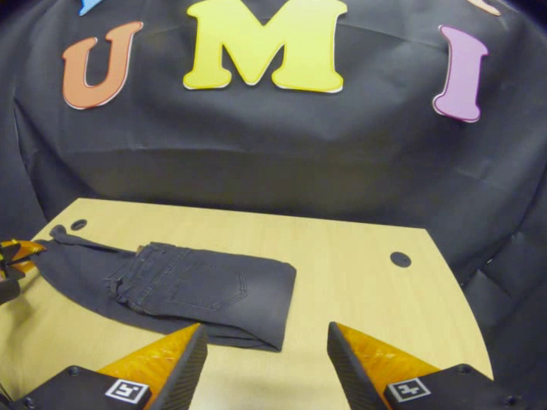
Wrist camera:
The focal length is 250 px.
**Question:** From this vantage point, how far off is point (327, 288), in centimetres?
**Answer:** 43.9

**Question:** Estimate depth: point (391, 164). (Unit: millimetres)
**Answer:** 560

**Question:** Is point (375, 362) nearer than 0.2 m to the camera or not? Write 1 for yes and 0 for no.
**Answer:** 1

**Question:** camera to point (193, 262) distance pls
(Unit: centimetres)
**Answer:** 41.2

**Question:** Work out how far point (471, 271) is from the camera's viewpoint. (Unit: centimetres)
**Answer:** 71.4

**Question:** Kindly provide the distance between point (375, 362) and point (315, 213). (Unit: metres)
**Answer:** 0.591

